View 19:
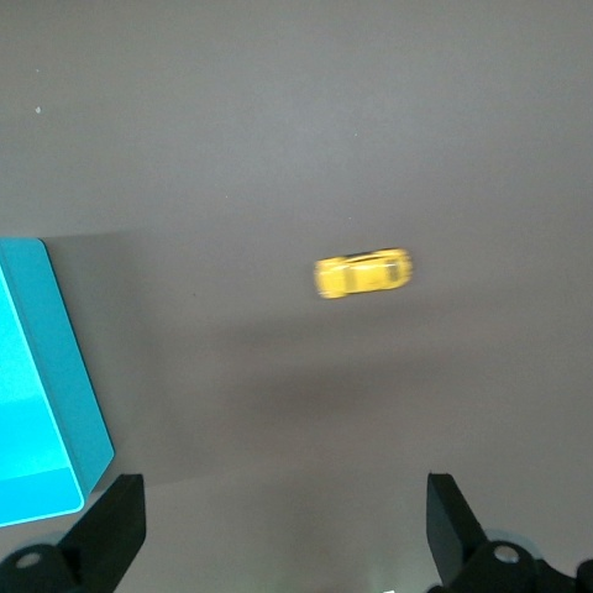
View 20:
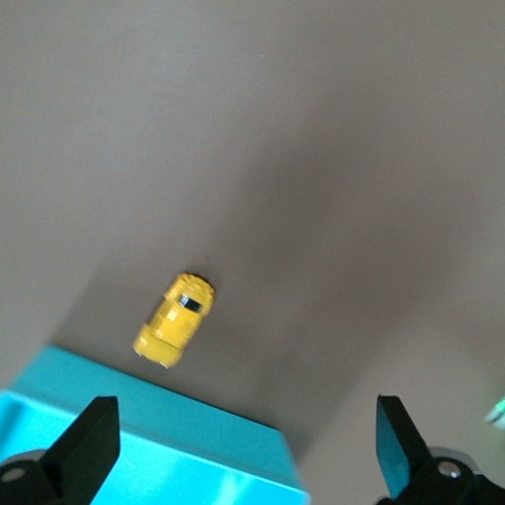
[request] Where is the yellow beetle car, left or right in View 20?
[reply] left
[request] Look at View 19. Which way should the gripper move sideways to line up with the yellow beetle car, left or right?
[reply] right
